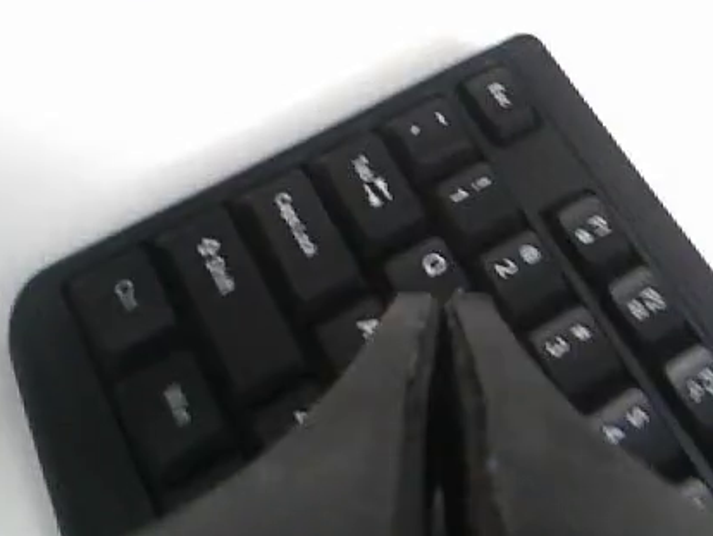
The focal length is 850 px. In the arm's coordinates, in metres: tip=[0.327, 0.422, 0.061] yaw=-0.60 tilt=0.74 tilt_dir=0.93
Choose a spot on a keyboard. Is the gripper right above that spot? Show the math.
Keyboard: at (173, 349)
Going straight down, the gripper lands at: (412, 440)
Error right in the picture ≈ -0.051 m
Error up in the picture ≈ 0.016 m
Picture right, in the arm's axes = (cos(yaw), sin(yaw)) = (cos(-0.60), sin(-0.60)) = (0.825, -0.565)
Picture up, in the arm's axes = (-sin(yaw), cos(yaw)) = (0.565, 0.825)
Move = error right × picture right + error up × picture up = -0.051 × (0.825, -0.565) + 0.016 × (0.565, 0.825) = (-0.033, 0.042) m
Target = tip + move = (0.327, 0.422) + (-0.033, 0.042) = (0.294, 0.464) m
Distance to move = √((-0.033)² + 0.042²) = 0.053 m
Lined up (within 0.02 m)? 0.053 ≥ 0.02, so no
